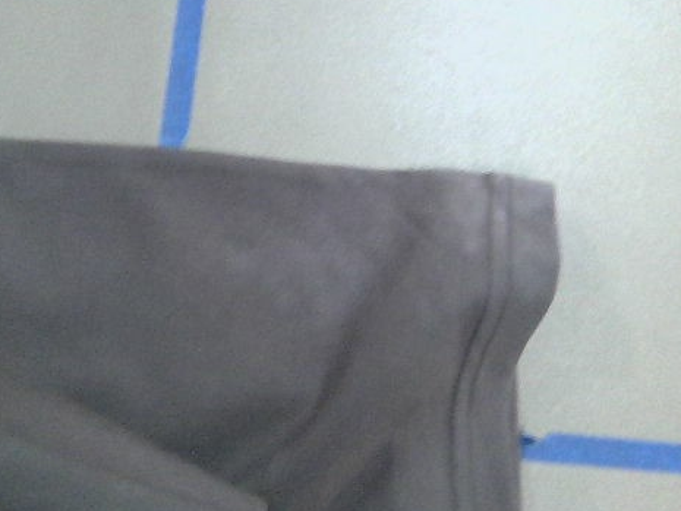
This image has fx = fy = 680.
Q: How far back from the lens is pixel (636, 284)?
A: That's 24.5 cm.
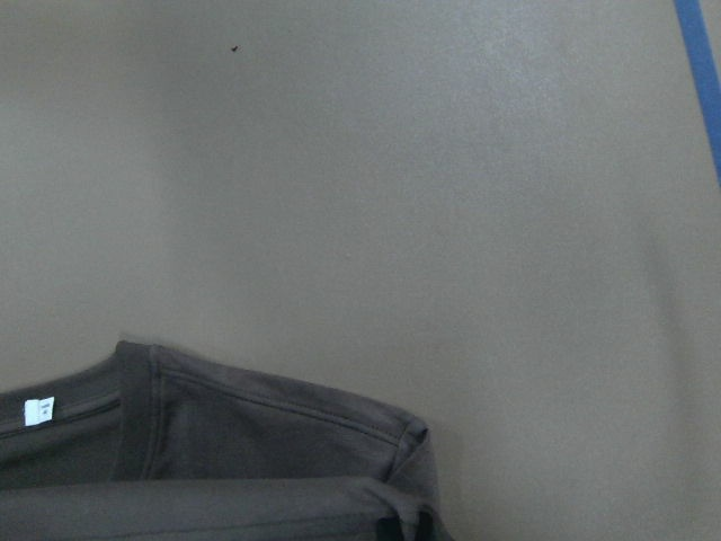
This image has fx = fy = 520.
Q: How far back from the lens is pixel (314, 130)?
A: That's 26.5 cm.
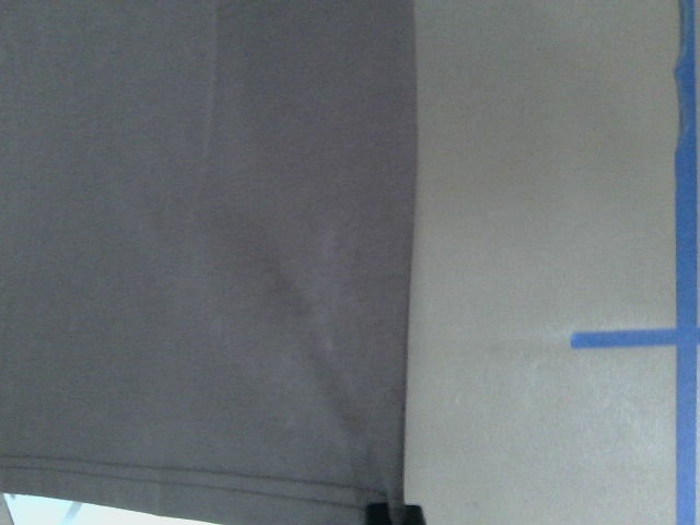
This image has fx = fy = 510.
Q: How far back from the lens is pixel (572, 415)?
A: That's 27.2 cm.
